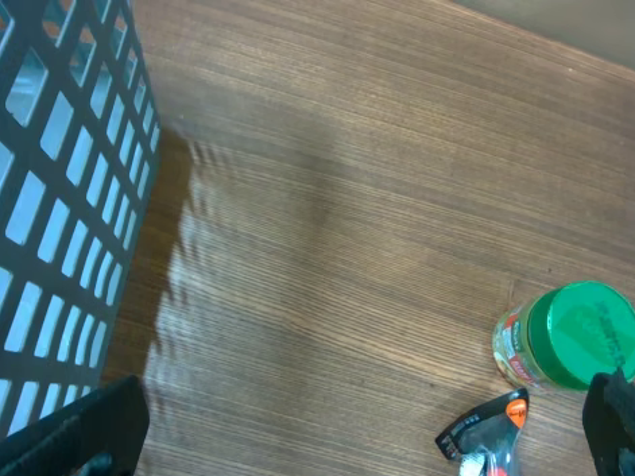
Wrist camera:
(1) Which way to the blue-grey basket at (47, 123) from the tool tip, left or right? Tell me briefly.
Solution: Left!
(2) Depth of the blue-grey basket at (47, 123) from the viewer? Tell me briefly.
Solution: It's about 0.169 m away.
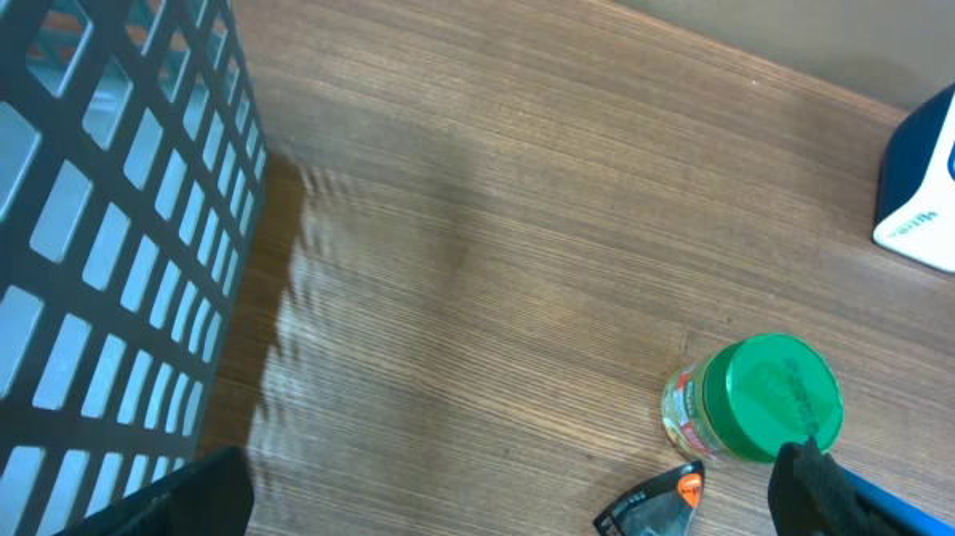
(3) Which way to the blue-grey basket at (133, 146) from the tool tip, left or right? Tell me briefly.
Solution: Left!
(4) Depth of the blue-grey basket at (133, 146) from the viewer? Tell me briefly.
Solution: It's about 0.169 m away.
